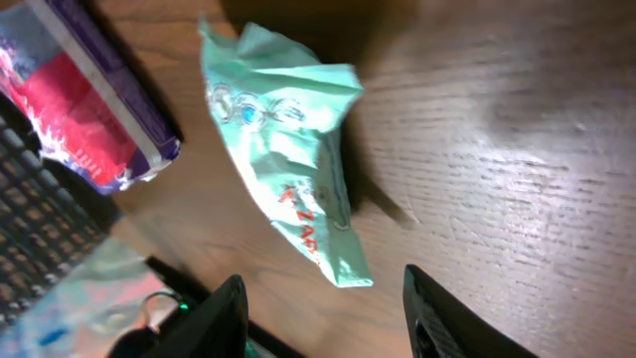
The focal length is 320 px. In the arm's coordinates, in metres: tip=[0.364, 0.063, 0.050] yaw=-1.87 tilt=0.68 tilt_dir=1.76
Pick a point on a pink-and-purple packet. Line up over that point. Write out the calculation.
Pink-and-purple packet: at (70, 83)
Spot straight below the gripper: (405, 178)
Offset right in the picture: about -0.199 m
Offset up in the picture: about 0.003 m
Picture right, in the arm's axes = (cos(yaw), sin(yaw)) = (cos(-1.87), sin(-1.87)) = (-0.295, -0.956)
Picture up, in the arm's axes = (-sin(yaw), cos(yaw)) = (0.956, -0.295)
Move = offset right * picture right + offset up * picture up = -0.199 * (-0.295, -0.956) + 0.003 * (0.956, -0.295) = (0.062, 0.189) m
Target = tip + move = (0.364, 0.063) + (0.062, 0.189) = (0.426, 0.252) m
Length of the move = sqrt(0.062^2 + 0.189^2) = 0.199 m
Lined up before moving (within 0.02 m)? 0.199 >= 0.02, so no
